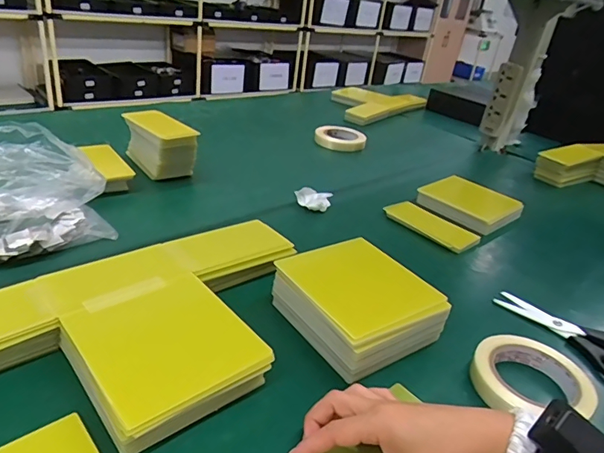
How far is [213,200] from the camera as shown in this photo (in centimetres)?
77.3

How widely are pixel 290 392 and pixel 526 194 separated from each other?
743mm

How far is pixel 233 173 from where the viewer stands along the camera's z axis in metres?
0.84

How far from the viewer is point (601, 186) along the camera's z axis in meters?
1.01

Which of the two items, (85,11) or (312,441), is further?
(85,11)

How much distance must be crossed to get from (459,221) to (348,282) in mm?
320

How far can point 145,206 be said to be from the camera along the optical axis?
27.70 inches

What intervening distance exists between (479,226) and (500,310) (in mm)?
211

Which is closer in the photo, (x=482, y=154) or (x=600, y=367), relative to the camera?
(x=600, y=367)

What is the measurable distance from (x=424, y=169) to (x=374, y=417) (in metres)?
0.80

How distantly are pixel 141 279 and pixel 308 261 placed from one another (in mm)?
188

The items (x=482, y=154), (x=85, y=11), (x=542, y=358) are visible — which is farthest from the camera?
(x=85, y=11)

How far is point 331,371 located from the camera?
1.472ft

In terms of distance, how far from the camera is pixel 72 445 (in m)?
0.33

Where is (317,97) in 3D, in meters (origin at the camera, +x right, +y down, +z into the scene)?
(0.047, -0.384, 1.359)

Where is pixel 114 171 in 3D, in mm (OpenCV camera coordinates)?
(-300, -88, 727)

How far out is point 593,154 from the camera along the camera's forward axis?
3.382ft

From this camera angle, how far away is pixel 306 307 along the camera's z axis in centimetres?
46.9

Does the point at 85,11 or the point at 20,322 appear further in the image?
the point at 85,11

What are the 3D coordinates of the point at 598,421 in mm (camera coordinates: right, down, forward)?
(283, 186, 434)

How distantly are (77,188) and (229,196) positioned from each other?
0.810ft

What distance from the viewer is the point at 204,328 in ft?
1.41

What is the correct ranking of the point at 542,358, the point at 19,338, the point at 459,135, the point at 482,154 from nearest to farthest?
the point at 19,338, the point at 542,358, the point at 482,154, the point at 459,135
